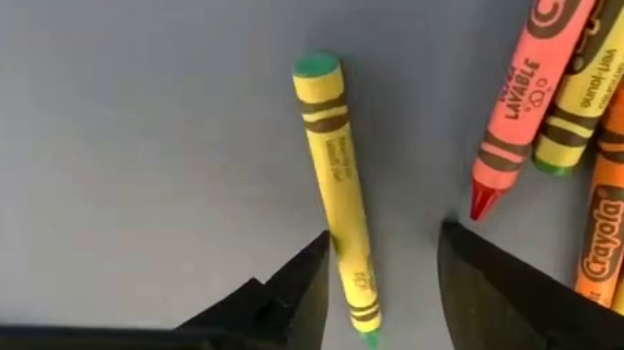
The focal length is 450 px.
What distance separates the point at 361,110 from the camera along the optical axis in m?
0.089

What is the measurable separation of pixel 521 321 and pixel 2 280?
0.506ft

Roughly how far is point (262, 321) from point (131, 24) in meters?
0.060

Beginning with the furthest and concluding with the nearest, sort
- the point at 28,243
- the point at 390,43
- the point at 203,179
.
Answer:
the point at 28,243
the point at 203,179
the point at 390,43

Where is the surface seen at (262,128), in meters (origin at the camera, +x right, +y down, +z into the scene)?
(-0.010, -0.010, 0.095)

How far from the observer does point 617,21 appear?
0.065 m

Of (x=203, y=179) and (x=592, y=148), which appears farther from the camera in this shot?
(x=203, y=179)

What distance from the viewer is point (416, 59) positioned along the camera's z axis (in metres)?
0.080

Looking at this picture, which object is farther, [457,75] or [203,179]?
[203,179]

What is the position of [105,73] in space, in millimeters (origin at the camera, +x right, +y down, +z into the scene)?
(-42, -21, 93)

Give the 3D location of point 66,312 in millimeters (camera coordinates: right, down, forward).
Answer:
(-81, 46, 153)

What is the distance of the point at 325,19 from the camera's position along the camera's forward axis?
7.8 cm

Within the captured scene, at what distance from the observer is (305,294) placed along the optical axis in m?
0.073

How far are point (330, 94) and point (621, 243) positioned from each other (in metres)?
0.070

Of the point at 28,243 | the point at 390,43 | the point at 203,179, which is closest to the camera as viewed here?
the point at 390,43

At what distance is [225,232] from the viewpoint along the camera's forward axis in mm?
117

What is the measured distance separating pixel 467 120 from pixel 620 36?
0.094ft

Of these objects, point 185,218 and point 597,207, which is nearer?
point 597,207

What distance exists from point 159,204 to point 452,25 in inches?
3.17

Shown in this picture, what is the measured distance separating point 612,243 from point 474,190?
1.25 inches

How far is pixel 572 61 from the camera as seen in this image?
7.2 cm

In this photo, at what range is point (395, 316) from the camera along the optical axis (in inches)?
5.01

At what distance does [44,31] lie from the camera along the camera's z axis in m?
0.089
